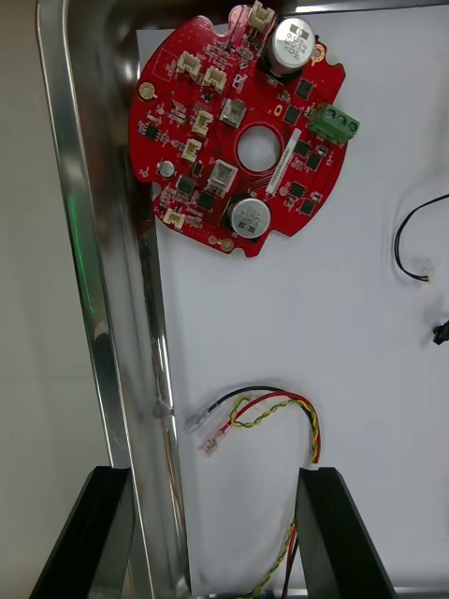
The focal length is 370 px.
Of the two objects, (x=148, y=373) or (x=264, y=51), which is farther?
(x=148, y=373)

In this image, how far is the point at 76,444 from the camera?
202mm

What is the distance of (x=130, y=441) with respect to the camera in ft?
0.536

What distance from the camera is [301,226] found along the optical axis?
165mm

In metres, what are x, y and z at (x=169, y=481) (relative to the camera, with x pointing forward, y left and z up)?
(0.198, 0.025, -0.098)

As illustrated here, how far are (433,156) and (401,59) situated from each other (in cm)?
4.2

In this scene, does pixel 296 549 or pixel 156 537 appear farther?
pixel 296 549

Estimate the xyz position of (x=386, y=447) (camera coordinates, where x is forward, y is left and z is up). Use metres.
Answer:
(0.194, -0.090, -0.079)

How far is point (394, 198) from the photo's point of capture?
6.40 inches

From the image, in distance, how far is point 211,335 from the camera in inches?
7.14

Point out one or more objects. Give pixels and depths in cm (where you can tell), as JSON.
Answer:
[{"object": "round red circuit board", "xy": [238, 131], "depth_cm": 15.0}, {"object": "black cable", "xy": [398, 245]}]

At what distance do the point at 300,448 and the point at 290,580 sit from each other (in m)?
0.091

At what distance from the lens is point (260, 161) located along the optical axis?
0.513ft

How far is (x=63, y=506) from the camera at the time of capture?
21.5 centimetres

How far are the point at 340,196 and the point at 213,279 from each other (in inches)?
2.67

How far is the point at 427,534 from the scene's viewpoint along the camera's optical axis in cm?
20.7

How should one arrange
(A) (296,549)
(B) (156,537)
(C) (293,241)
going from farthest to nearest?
(A) (296,549) → (B) (156,537) → (C) (293,241)

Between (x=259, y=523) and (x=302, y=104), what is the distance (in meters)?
0.215
